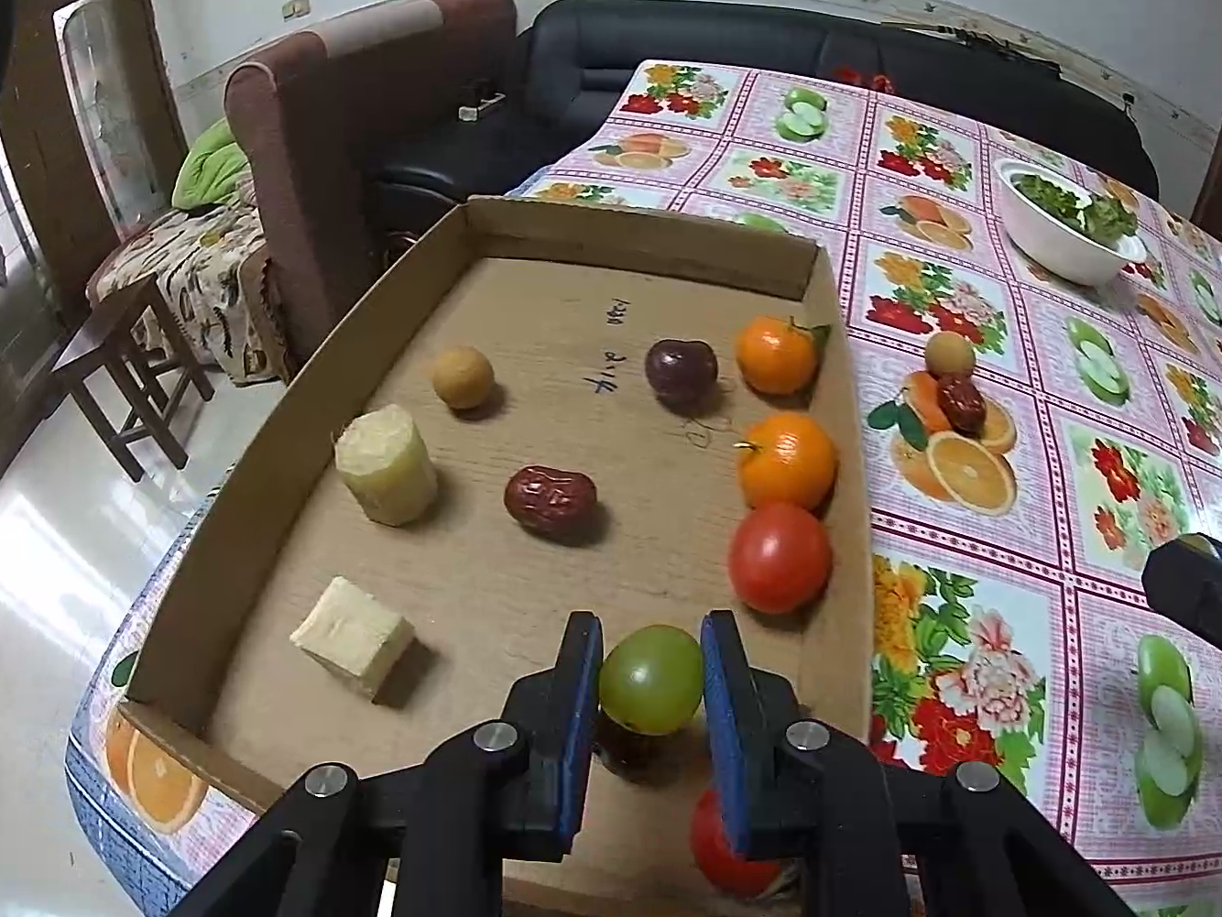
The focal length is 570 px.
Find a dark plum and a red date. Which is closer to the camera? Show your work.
Dark plum: at (680, 373), depth: about 22.0 cm
Red date: at (551, 503), depth: about 18.0 cm
Comparison: 18.0 < 22.0
Closer: red date
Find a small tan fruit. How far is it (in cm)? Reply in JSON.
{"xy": [463, 377], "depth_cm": 21.4}
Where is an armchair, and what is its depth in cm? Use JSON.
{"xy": [348, 139], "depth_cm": 98.8}
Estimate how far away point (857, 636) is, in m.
0.142
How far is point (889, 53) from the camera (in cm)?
103.5
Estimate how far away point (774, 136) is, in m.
0.436
